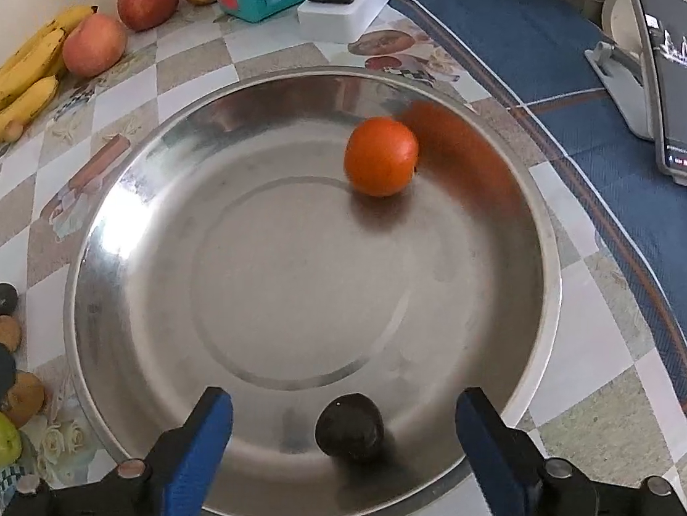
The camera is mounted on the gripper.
| grip width for the tangerine located at (381, 155) | 37 mm |
| distance from the tangerine located at (381, 155) to the avocado located at (348, 428) | 122 mm |
| deeper object, the avocado located at (348, 428) vs the tangerine located at (381, 155) | the tangerine |
| the steel basin located at (108, 216) camera distance | 178 mm |
